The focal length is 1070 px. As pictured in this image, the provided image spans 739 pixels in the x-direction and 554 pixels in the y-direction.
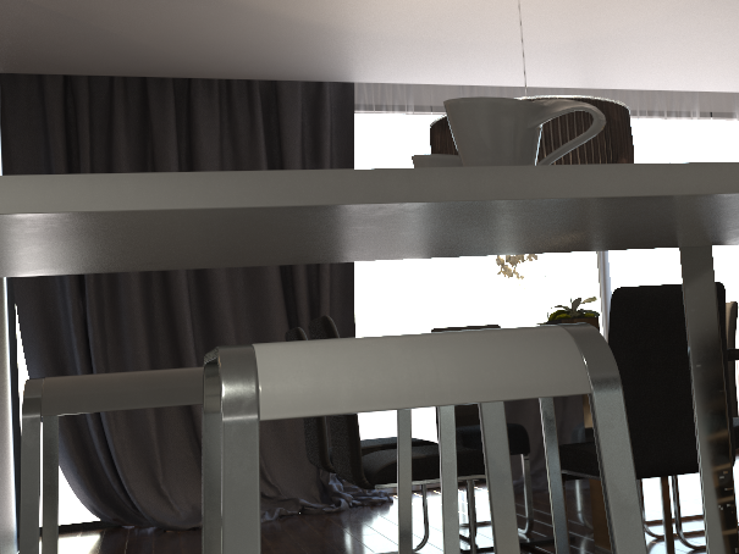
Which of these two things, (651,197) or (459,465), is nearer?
(651,197)

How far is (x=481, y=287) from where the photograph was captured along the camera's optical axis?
7.04 m

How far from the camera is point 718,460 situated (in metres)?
1.94

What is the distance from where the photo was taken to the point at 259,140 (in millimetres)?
6465

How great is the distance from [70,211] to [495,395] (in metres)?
0.52

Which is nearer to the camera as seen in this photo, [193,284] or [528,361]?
[528,361]

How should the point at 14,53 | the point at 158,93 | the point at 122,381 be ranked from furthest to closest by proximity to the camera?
the point at 158,93 → the point at 14,53 → the point at 122,381

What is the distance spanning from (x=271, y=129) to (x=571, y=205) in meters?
5.42

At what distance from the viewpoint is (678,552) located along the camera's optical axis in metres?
4.02

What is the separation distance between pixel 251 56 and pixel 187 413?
2021 mm

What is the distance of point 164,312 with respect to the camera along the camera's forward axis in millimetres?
6264

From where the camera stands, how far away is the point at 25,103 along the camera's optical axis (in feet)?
20.4

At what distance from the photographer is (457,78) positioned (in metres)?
6.48

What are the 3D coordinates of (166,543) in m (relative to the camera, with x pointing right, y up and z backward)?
(-1.00, -1.32, -5.41)

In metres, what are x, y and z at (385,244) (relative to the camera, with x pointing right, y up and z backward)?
(0.03, 0.05, -1.63)

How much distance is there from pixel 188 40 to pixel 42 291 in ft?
5.58

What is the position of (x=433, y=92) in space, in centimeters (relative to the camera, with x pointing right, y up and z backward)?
(42, 122, -709)

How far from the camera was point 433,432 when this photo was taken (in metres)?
6.80

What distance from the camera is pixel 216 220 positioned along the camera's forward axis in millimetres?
1281

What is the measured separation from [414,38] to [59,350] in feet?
8.66

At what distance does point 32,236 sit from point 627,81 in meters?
5.92

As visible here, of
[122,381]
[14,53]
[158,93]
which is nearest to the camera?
[122,381]

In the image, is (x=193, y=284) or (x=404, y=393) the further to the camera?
(x=193, y=284)
